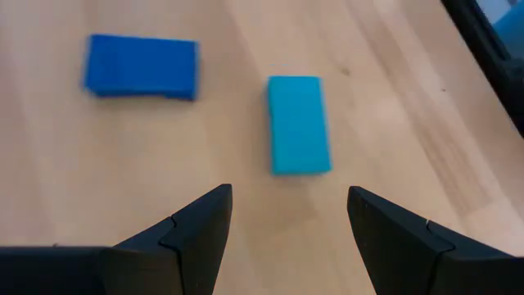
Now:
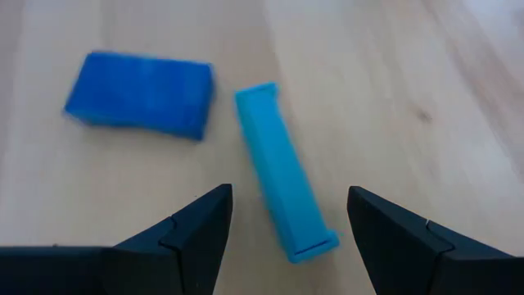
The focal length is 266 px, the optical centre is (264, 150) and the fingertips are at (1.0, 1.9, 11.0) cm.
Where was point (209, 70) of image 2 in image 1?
[194, 47]
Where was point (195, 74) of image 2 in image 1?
[184, 52]
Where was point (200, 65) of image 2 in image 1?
[187, 43]
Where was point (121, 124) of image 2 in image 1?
[130, 95]
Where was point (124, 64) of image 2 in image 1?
[126, 45]
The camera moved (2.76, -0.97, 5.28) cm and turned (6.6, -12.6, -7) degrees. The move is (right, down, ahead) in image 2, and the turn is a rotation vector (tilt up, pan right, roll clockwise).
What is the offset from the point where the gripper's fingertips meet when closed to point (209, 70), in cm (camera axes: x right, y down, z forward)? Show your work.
In image 1: (194, 47)
Lens distortion: small
Corrected for the turn = (194, 47) rotated by (-6.6, 12.6, 7) degrees = (266, 79)
Shift in x = 266 − 209 = 57 px
Pixels from centre = 266 − 264 = 2 px
Depth = (focal length × move right − pixels from centre × move ahead) / shift = (266 × 2.76 − 2 × 5.28) / 57 = (734.16 − 10.56) / 57 = 723.6 / 57 = 12.7 cm
Right of the camera = (x − centre x) × depth / focal length = (209 − 264) × 12.7 / 266 = -2.6 cm
Down from the camera = (y − centre y) × depth / focal length = (70 − 150) × 12.7 / 266 = -3.8 cm
Offset = (right, down, depth) − fingertips = (-2.6, -3.8, 12.7) − (1.0, 1.9, 11.0) = (-3.6, -5.7, 1.7) cm
Between the fingers? no
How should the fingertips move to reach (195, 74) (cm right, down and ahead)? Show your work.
In image 1: (184, 52)
Lens distortion: small
Corrected for the turn = (184, 52) rotated by (-6.6, 12.6, 7) degrees = (256, 83)
Shift in x = 256 − 195 = 61 px
Pixels from centre = 256 − 264 = -8 px
Depth = (focal length × move right − pixels from centre × move ahead) / shift = (266 × 2.76 − (-8) × 5.28) / 61 = (734.16 − (-42.24)) / 61 = 776.4 / 61 = 12.7 cm
Right of the camera = (x − centre x) × depth / focal length = (195 − 264) × 12.7 / 266 = -3.3 cm
Down from the camera = (y − centre y) × depth / focal length = (74 − 150) × 12.7 / 266 = -3.6 cm
Offset = (right, down, depth) − fingertips = (-3.3, -3.6, 12.7) − (1.0, 1.9, 11.0) = (-4.3, -5.5, 1.7) cm
Between the fingers? no
